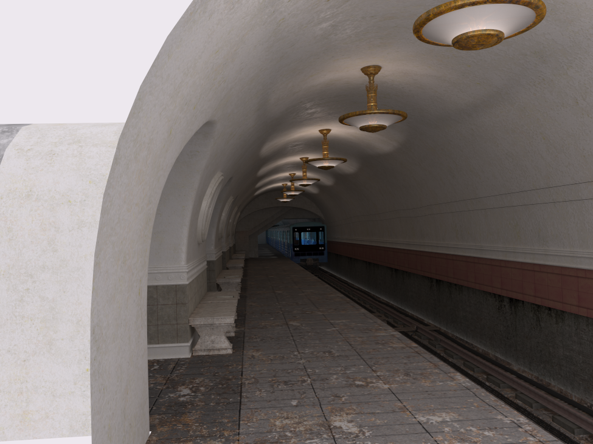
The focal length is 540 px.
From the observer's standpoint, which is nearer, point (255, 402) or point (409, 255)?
point (255, 402)

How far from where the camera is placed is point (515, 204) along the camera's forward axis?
9364 mm

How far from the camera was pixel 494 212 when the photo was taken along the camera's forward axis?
10.3 metres

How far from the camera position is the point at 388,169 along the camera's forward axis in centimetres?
1480

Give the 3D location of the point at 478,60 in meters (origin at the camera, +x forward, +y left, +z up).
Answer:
(7.01, -2.36, 2.10)

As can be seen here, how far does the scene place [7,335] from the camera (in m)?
4.41

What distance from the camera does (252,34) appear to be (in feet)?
14.8

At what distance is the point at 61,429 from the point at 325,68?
17.9ft

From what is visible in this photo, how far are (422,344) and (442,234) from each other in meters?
2.70

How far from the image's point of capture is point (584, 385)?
26.0 feet

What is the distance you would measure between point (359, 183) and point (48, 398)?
50.3ft

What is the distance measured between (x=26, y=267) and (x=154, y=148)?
65.0 inches

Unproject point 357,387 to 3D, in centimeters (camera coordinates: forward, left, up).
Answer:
(557, -63, -171)

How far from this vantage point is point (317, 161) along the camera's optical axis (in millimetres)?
12467

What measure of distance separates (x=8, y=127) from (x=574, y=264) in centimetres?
750

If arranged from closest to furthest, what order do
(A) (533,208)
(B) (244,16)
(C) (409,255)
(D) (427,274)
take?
(B) (244,16) < (A) (533,208) < (D) (427,274) < (C) (409,255)

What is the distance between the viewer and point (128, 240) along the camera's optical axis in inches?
143

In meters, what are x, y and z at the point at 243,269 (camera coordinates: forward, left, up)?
(23.25, 2.28, -2.07)

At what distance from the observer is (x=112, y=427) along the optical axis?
3287 millimetres

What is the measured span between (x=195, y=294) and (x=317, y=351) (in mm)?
2176

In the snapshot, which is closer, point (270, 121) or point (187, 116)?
point (187, 116)

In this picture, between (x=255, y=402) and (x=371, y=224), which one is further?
(x=371, y=224)

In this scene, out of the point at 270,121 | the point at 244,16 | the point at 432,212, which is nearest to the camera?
the point at 244,16
